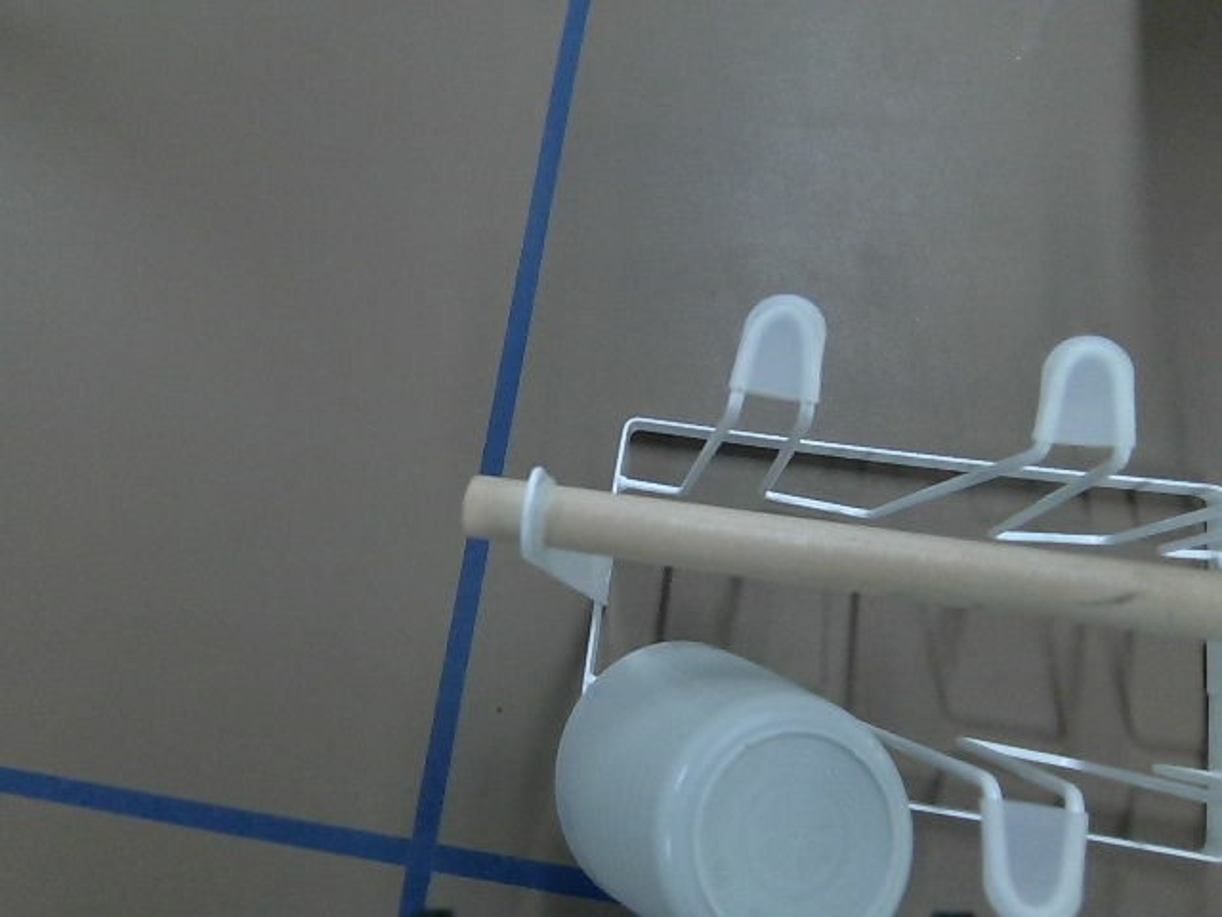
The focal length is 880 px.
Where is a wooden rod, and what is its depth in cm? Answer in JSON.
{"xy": [669, 533], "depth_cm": 18.2}
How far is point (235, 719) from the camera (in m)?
0.35
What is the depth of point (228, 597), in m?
0.37
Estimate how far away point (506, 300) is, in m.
0.39
